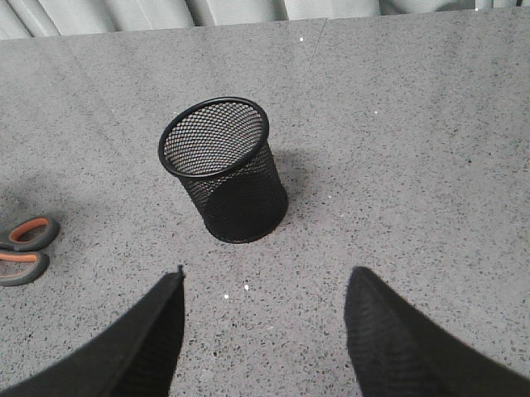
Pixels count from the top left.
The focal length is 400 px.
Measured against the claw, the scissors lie left.
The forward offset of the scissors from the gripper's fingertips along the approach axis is 26.4cm.
